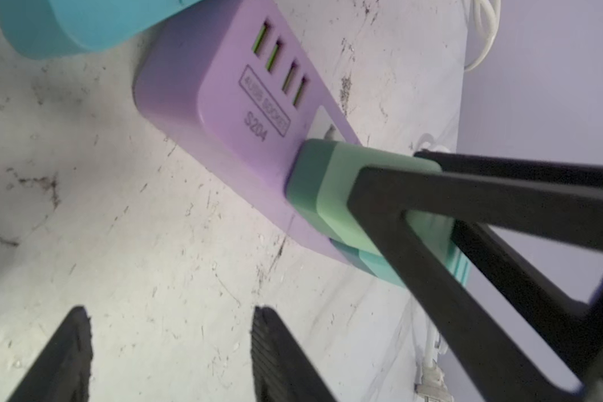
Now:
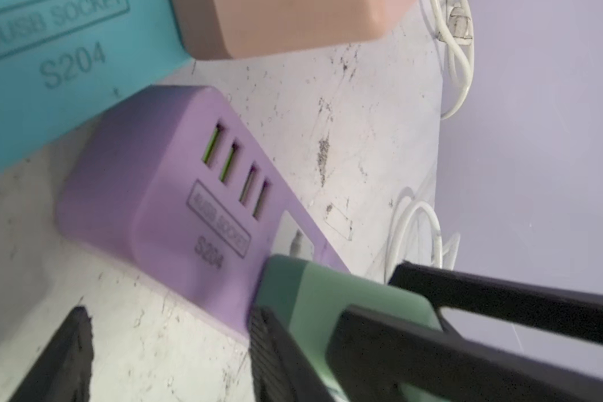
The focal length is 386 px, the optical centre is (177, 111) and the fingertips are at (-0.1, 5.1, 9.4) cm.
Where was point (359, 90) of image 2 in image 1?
[381, 34]
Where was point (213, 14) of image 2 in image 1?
out of view
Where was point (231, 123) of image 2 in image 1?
[276, 22]
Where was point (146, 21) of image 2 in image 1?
out of view
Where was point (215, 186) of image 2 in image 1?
[262, 73]
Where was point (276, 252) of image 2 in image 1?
[311, 137]
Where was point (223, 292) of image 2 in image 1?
[266, 160]
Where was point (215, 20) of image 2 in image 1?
out of view
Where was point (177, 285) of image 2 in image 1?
[231, 145]
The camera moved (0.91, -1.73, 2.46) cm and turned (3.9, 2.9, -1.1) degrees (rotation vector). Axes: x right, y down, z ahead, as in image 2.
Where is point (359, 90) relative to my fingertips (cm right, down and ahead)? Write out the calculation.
Match in image 1: (381, 34)
Lens distortion: small, but non-square pixels can throw off triangulation
Depth ≈ 27.8 cm
Right of the camera = (x - centre x) × depth / focal length = (359 - 177) × 27.8 / 386 = 13.1 cm
Down from the camera = (y - centre y) × depth / focal length = (90 - 111) × 27.8 / 386 = -1.5 cm
Offset = (right, down, depth) - fingertips = (13.1, -1.5, 27.8) - (-0.1, 5.1, 9.4) = (13.2, -6.6, 18.4) cm
Between the fingers? no
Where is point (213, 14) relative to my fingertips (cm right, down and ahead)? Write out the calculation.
Match in image 1: out of view, so can't triangulate
Depth ≈ 8.5 cm
Right of the camera = (x - centre x) × depth / focal length = (213 - 177) × 8.5 / 386 = 0.8 cm
Down from the camera = (y - centre y) × depth / focal length = (14 - 111) × 8.5 / 386 = -2.1 cm
Offset = (right, down, depth) - fingertips = (0.8, -2.1, 8.5) - (-0.1, 5.1, 9.4) = (0.9, -7.2, -0.9) cm
Between the fingers? no
